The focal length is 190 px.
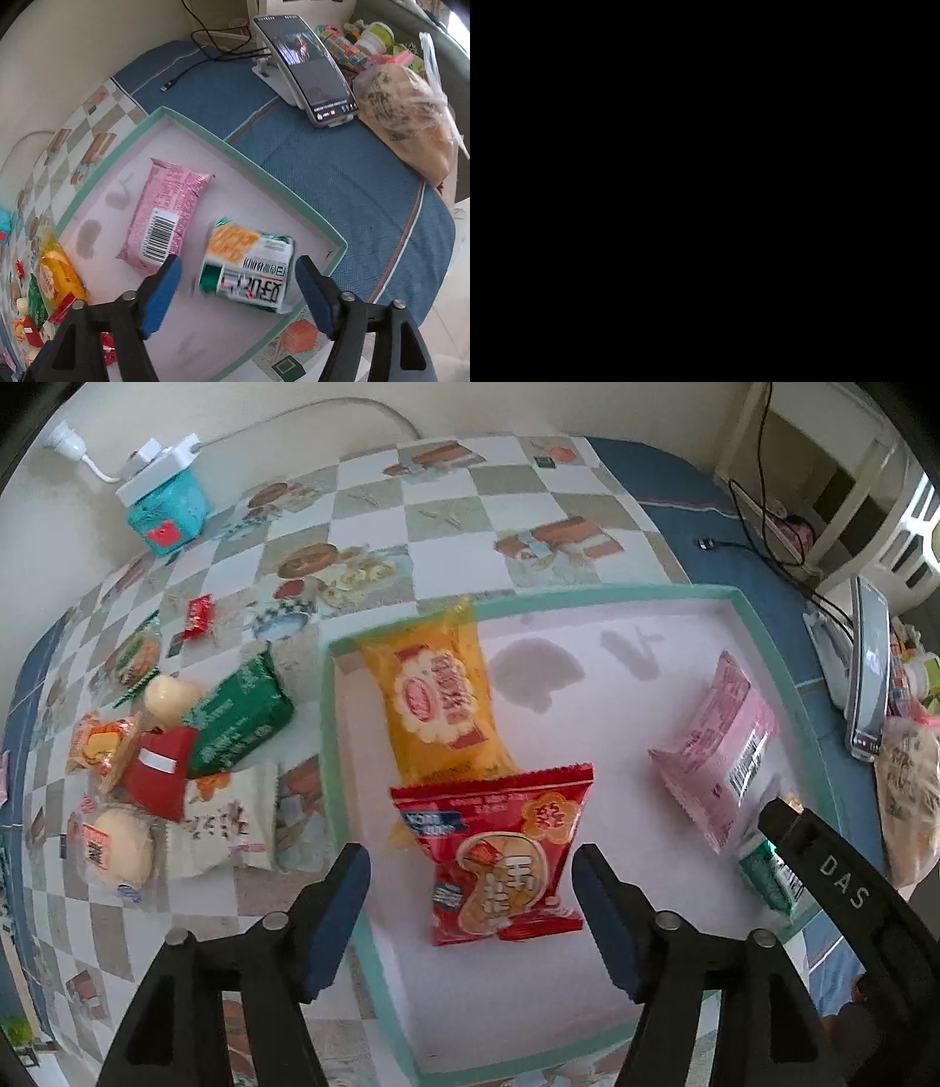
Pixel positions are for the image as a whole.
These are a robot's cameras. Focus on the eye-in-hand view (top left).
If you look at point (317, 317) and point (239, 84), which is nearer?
point (317, 317)

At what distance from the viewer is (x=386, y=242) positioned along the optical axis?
13.7cm

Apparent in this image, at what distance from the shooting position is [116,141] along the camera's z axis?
0.753 feet

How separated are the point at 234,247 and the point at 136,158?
16.2 cm

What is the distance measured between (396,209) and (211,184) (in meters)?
0.192

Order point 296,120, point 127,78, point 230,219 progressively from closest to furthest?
point 230,219 < point 296,120 < point 127,78

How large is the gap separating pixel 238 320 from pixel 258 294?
40mm

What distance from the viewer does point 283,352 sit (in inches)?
4.37

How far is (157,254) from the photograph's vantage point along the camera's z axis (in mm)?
126

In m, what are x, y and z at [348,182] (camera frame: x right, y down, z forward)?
(0.112, -0.010, 0.166)

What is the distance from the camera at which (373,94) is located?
0.165 metres

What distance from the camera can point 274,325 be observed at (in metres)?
0.123

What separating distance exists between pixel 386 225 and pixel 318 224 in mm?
85

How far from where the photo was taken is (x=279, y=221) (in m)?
0.155

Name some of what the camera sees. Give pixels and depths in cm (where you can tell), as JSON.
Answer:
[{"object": "bagged bread", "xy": [405, 119]}, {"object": "pink pack", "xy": [168, 213], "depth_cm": 13.4}, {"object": "green-and-white pack", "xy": [249, 267], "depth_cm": 12.2}, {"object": "yellow cracker pack", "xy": [56, 274]}, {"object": "stand", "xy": [275, 83], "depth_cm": 22.7}, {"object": "cable", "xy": [214, 59]}]

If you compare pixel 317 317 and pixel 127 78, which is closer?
pixel 317 317

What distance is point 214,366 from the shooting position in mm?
113

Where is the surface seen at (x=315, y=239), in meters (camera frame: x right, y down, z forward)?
(0.066, 0.038, 0.144)
